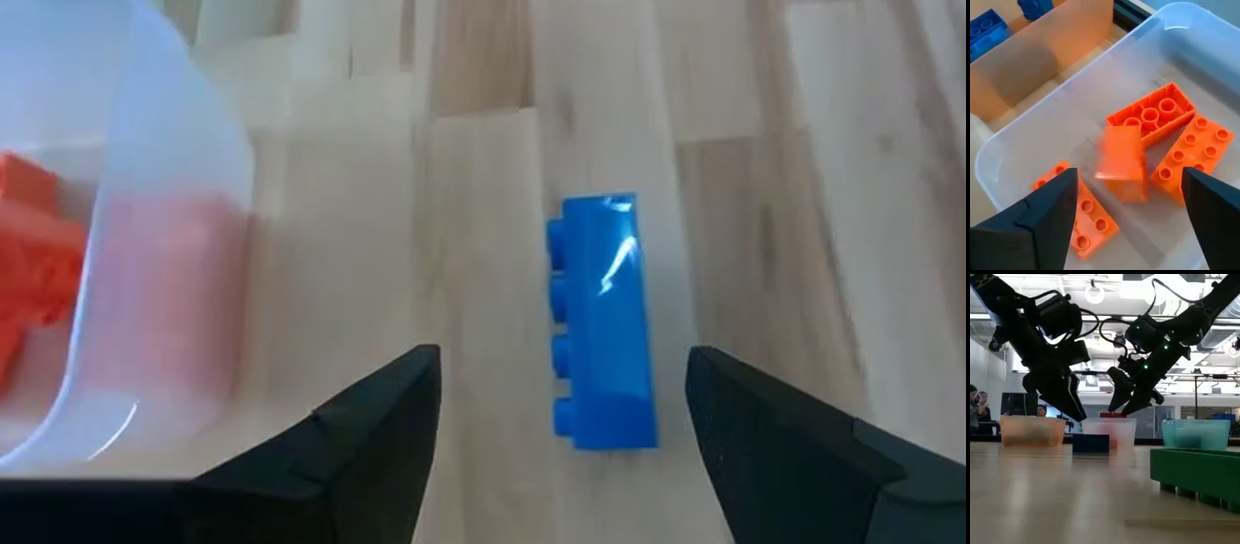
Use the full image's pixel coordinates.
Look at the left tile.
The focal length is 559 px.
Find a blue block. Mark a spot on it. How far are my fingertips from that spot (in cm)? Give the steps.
Where the fingertips would meet: at (575, 374), depth ≈ 11.0 cm
Blue block: at (603, 322), depth ≈ 13.8 cm
Forward = object depth - fingertip depth = 13.8 - 11.0 = 2.8 cm
Right of the fingertips ≈ 1.0 cm
Down from the fingertips ≈ -0.8 cm
Straight-line distance = √(forward² + right² + down²) = √(2.8² + 1.0² + (-0.8)²) = 3.1 cm
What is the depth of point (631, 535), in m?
0.15
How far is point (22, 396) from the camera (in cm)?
18.2
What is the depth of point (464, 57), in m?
0.20
